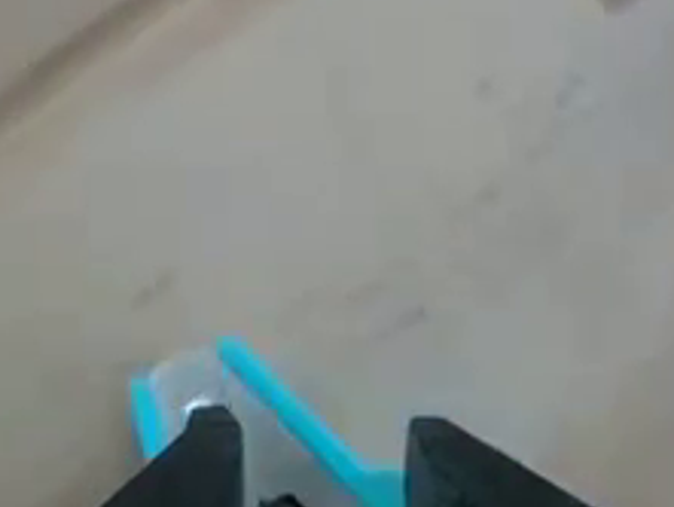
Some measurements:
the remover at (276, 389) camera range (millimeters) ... 172
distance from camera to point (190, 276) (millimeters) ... 189
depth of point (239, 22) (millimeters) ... 206
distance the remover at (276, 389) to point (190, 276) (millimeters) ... 31
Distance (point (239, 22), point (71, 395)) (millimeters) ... 84
